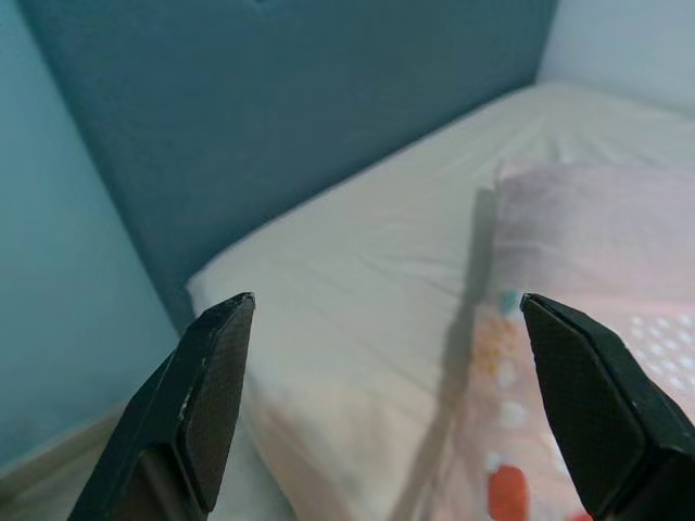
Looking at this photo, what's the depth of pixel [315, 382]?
17.9 in.
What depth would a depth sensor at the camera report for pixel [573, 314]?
3.8 in.
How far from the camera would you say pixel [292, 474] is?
17.2 in.
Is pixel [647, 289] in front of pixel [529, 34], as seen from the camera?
Yep.
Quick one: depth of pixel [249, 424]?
19.7 in.
